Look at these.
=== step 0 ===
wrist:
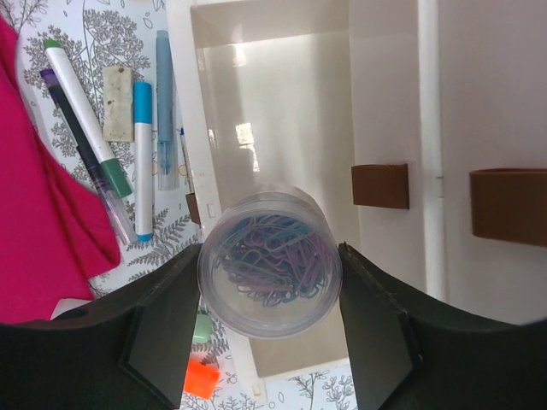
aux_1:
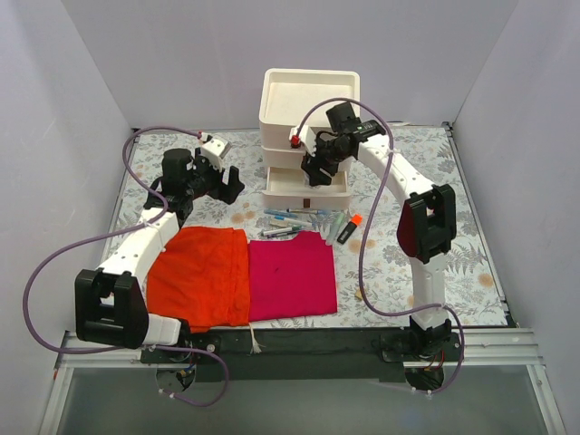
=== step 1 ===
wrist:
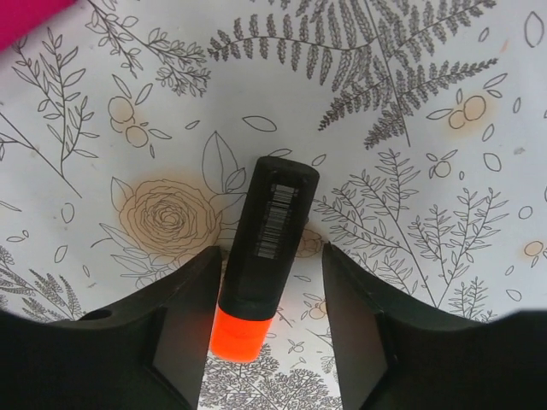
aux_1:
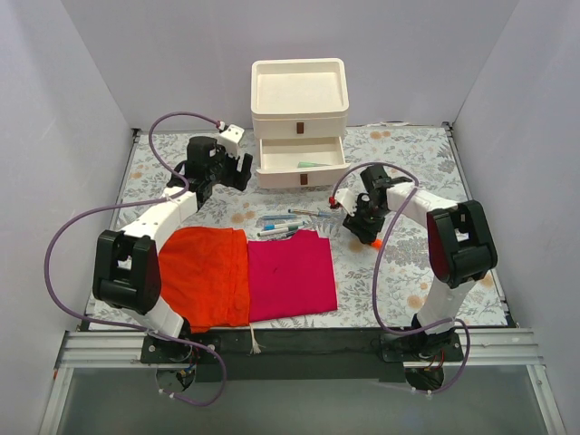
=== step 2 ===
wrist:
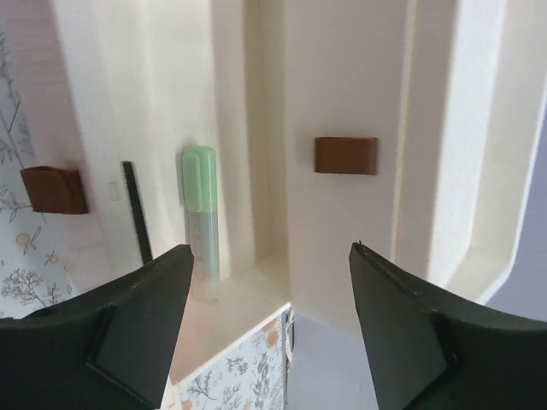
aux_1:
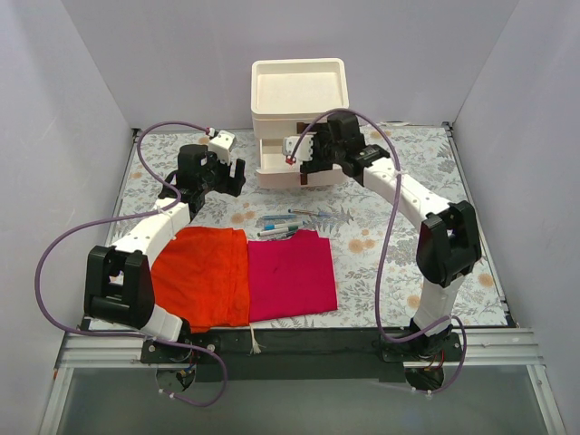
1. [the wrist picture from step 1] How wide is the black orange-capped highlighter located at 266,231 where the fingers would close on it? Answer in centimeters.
2.6
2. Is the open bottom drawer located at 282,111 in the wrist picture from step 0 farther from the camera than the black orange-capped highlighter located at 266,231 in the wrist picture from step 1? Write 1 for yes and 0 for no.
1
